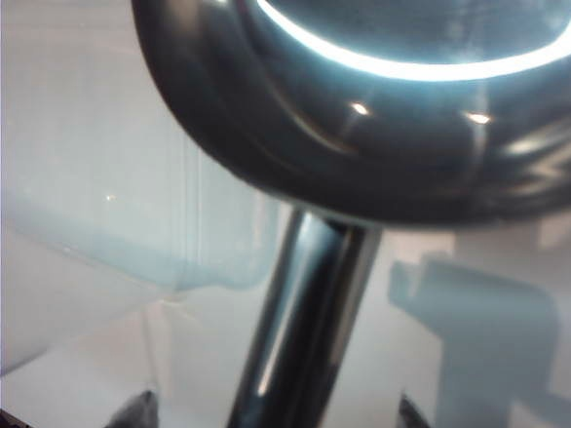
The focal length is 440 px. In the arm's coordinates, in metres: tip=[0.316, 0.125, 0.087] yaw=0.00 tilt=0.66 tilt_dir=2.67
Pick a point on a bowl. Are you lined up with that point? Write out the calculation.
Bowl: pixel (390, 117)
Going straight down, the gripper lands at: (389, 317)
Gap right in the picture ≈ -0.002 m
Gap up in the picture ≈ 0.060 m
Picture right, in the arm's axes = (cos(yaw), sin(yaw)) = (cos(0.00), sin(0.00)) = (1.000, 0.000)
Picture up, in the arm's axes = (-sin(yaw), cos(yaw)) = (0.000, 1.000)
Move = gap right · picture right + gap up · picture up = -0.002 · (1.000, 0.000) + 0.060 · (0.000, 1.000) = (-0.002, 0.060) m
Goal = tip + move = (0.316, 0.125) + (-0.002, 0.060) = (0.314, 0.185) m
Length of the move = √((-0.002)² + 0.060²) = 0.060 m
Lined up (within 0.02 m)? 0.060 ≥ 0.02, so no
